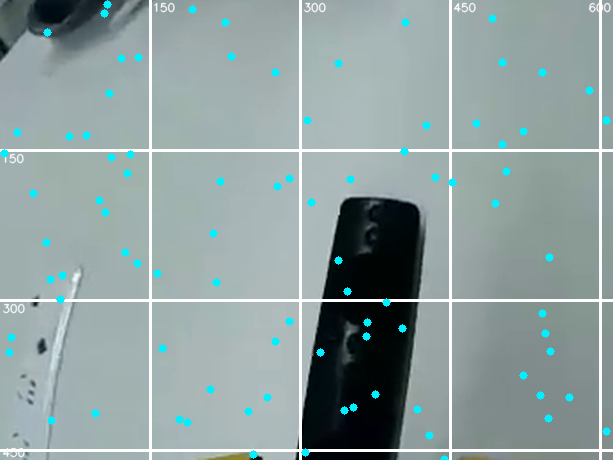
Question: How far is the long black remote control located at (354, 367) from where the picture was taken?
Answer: 136 mm

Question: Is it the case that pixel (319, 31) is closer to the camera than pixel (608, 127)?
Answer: no

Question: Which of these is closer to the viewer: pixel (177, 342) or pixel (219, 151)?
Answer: pixel (177, 342)

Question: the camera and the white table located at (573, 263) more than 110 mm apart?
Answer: yes

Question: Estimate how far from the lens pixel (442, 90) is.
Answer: 202 mm

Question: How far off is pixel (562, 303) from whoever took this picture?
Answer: 137 mm

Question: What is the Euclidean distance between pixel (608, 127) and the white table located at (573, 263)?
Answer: 107 mm

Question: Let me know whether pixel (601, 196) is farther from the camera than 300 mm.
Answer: no

